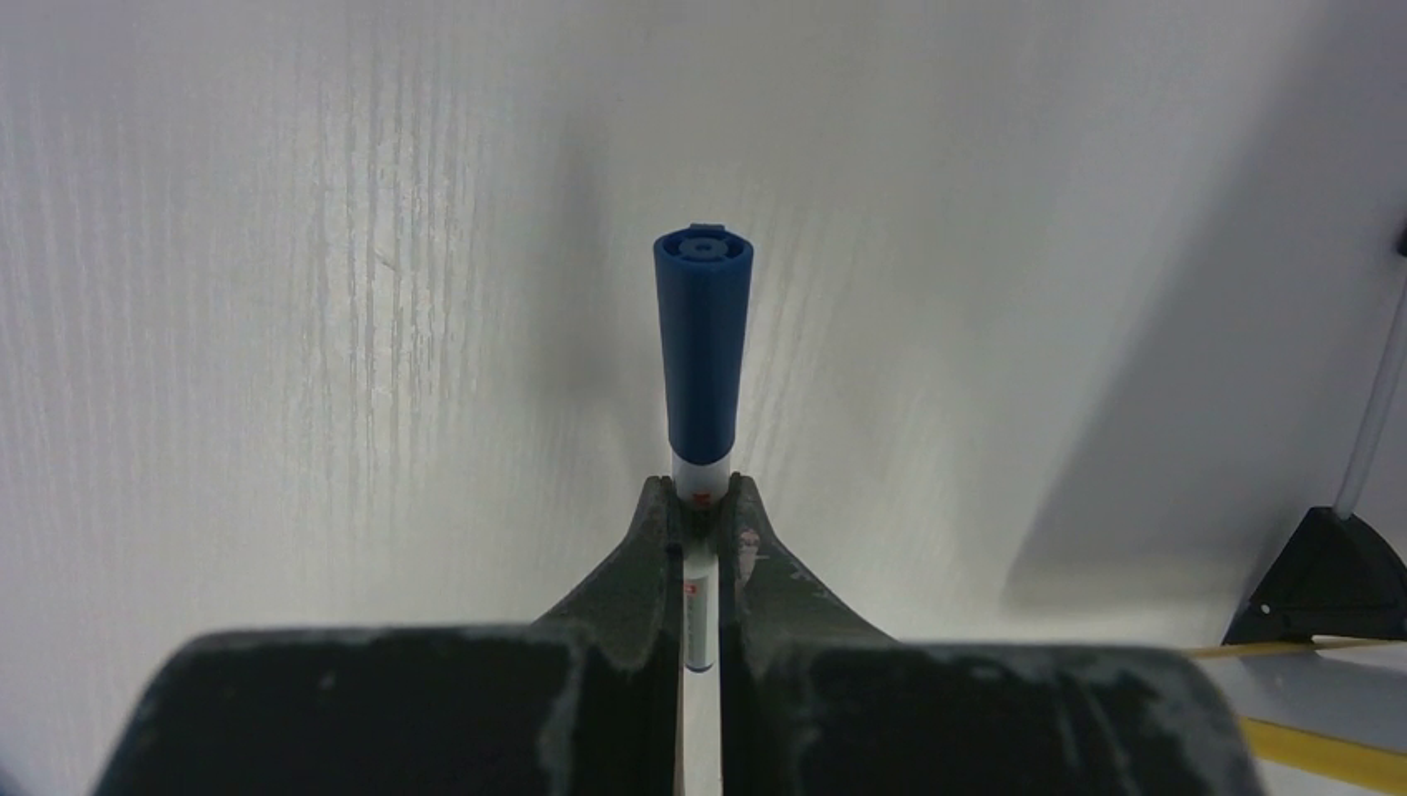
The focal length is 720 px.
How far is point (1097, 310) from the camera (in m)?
0.188
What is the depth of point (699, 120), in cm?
14.8
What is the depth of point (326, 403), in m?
0.154
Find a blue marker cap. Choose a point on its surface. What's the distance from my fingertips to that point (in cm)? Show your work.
Where the fingertips would meet: at (705, 490), depth ~ 14.9 cm
Blue marker cap: at (701, 252), depth ~ 9.0 cm
Forward = object depth - fingertip depth = 9.0 - 14.9 = -5.9 cm
Right of the fingertips ~ 0.0 cm
Down from the fingertips ~ -3.7 cm
Straight-line distance = sqrt(forward**2 + right**2 + down**2) = sqrt((-5.9)**2 + 0.0**2 + (-3.7)**2) = 7.0 cm
